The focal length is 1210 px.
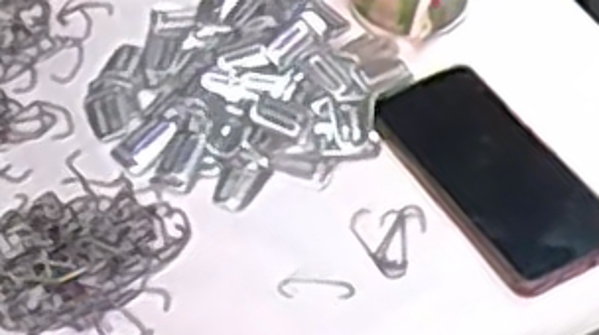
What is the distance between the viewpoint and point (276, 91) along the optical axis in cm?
74.3

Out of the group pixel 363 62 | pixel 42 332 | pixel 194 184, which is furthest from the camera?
pixel 363 62

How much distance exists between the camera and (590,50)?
0.815 m

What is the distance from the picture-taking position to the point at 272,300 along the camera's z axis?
2.147 ft

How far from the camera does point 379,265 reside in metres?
0.671

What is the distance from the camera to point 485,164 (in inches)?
28.05

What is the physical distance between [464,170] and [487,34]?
0.139m

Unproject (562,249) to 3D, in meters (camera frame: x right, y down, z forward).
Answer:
(0.144, 0.045, 0.668)

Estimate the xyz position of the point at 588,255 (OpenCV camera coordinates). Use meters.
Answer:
(0.157, 0.048, 0.664)

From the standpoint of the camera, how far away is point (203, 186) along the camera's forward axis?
703 mm

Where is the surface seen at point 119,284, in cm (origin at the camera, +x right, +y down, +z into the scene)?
(-9.8, 6.4, 65.4)

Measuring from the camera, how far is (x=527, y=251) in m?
0.671

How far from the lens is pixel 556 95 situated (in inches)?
30.37

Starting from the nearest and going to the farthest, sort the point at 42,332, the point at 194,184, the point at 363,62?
the point at 42,332 → the point at 194,184 → the point at 363,62

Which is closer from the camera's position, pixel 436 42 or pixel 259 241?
pixel 259 241

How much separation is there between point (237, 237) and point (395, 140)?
11.7cm

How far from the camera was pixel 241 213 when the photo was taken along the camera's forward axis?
69.6cm

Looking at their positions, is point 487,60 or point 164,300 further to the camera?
point 487,60

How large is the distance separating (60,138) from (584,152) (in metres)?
0.317

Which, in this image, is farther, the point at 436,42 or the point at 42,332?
the point at 436,42

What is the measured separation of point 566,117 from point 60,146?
31.2 cm

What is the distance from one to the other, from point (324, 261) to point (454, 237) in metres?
0.077
